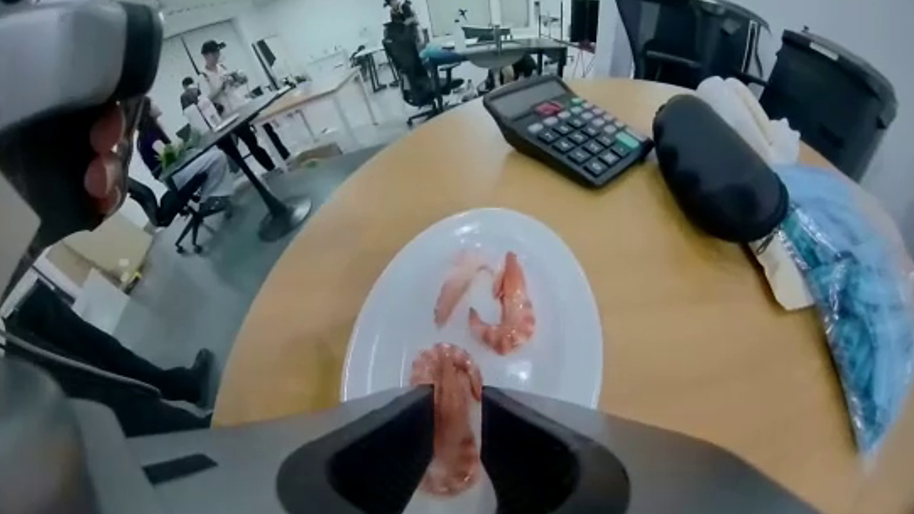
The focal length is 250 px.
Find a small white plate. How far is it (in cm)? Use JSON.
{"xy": [558, 366], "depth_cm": 11.4}
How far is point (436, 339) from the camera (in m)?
0.133
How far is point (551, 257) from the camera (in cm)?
14.3
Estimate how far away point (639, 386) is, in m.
0.107
